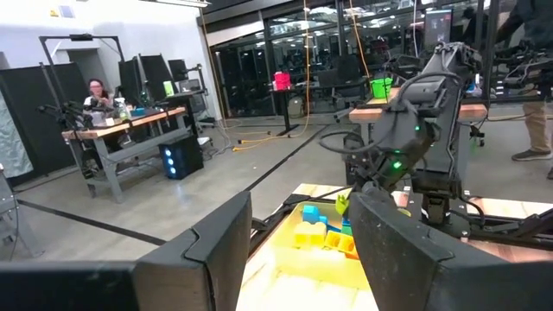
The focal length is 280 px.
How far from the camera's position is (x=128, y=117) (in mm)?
3459

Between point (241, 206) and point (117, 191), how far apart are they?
371.0cm

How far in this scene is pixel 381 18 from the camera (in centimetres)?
433.6

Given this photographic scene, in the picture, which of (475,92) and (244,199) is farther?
(475,92)

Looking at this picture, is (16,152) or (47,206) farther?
(16,152)

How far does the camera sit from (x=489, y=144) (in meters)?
3.171

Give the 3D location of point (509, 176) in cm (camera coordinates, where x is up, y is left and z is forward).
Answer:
(-16.2, -203.9, 243.8)

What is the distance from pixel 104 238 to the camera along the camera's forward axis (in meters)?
2.527

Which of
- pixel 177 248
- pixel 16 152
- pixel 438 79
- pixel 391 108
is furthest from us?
pixel 16 152

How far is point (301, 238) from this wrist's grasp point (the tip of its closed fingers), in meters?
0.488

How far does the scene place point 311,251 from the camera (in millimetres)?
521

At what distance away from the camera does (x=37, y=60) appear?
4.071 metres

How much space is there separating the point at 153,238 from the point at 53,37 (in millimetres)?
3549

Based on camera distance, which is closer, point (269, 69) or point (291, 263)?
point (291, 263)

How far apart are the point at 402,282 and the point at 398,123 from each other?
370 mm

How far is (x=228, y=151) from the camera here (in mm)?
4631

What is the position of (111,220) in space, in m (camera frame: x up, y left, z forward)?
(-0.646, 1.729, 2.869)

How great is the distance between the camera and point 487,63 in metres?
1.745

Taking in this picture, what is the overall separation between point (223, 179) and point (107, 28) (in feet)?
11.811

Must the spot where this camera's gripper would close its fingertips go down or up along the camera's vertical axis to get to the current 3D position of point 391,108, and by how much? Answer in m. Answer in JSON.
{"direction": "up", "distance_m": 0.092}

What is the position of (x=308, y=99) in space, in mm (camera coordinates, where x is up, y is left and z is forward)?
(1086, -553, 5201)

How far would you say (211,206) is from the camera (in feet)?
9.430

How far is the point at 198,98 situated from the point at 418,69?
4306mm

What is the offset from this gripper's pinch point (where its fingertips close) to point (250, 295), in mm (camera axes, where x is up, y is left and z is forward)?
(-241, 63, 415)

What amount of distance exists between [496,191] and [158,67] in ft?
14.708

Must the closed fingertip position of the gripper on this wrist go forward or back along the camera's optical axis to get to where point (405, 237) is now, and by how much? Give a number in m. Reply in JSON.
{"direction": "back", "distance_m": 0.041}

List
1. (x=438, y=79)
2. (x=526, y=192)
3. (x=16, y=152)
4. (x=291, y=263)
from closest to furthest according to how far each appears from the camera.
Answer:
(x=438, y=79) < (x=291, y=263) < (x=526, y=192) < (x=16, y=152)
